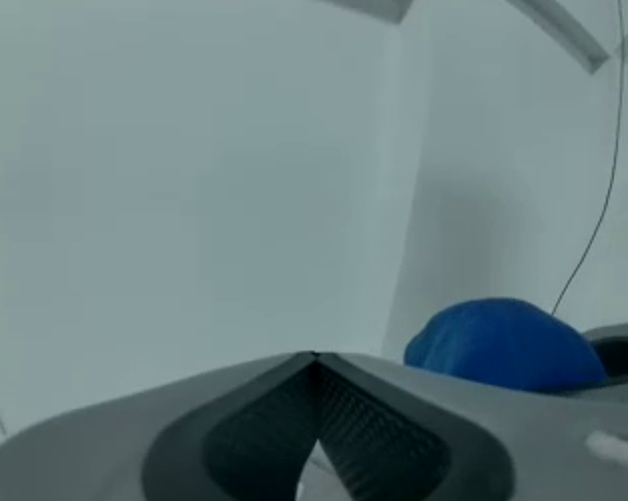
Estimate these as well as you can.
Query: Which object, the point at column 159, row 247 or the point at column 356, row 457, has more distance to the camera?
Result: The point at column 159, row 247 is more distant.
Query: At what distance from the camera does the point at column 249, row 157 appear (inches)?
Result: The point at column 249, row 157 sits about 20.3 inches away.
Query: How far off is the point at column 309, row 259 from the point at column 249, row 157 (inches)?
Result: The distance is about 9.3 inches.
